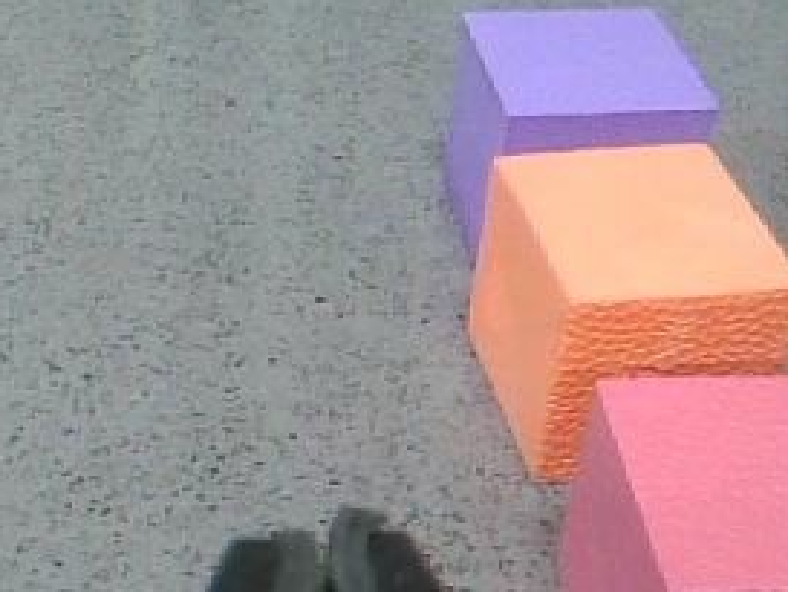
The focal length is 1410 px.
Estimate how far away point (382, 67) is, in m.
0.522
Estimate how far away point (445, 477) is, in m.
0.359
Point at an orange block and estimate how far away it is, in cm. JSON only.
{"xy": [633, 261], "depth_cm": 33.5}
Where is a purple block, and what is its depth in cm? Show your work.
Position in the image: (567, 76)
Edges: (449, 148), (670, 35)
Span in the image = sqrt((670 - 449)^2 + (148 - 35)^2) = 248 px
Real span ≈ 7.4 cm
Depth = focal length * real span / span in the image = 1410 * 7.4 / 248 = 42.1 cm
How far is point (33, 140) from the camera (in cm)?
47.4
